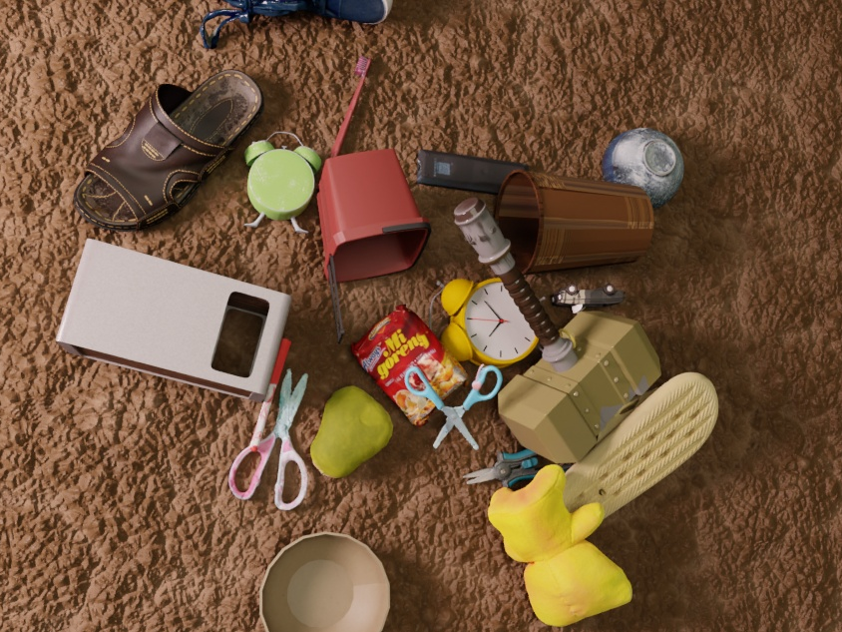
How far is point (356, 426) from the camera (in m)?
1.079
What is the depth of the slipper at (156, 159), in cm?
108.4
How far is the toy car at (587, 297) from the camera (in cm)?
119.9
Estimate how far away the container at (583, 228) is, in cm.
116.7
